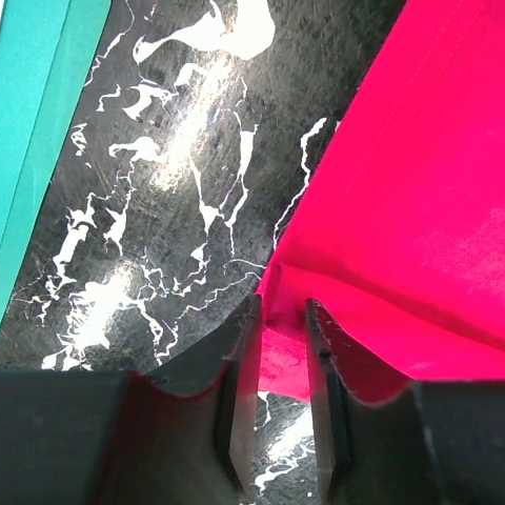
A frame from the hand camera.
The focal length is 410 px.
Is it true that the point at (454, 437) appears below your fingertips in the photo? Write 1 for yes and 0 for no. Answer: 1
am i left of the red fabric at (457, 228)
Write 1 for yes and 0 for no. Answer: 1
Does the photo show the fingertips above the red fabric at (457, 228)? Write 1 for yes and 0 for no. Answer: 0
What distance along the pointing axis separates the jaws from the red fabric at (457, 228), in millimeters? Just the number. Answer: 27
